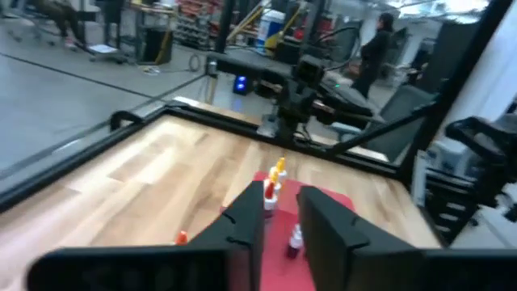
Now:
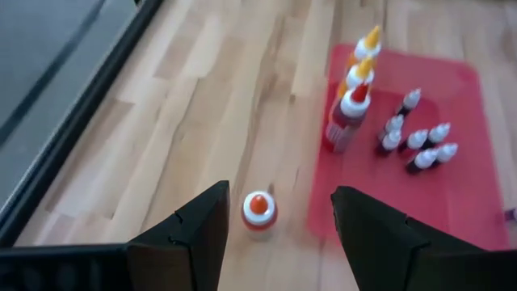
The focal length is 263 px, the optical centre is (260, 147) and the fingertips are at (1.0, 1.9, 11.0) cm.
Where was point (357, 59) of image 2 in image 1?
[270, 175]
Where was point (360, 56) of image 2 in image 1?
[272, 172]
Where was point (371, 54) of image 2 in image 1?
[280, 173]
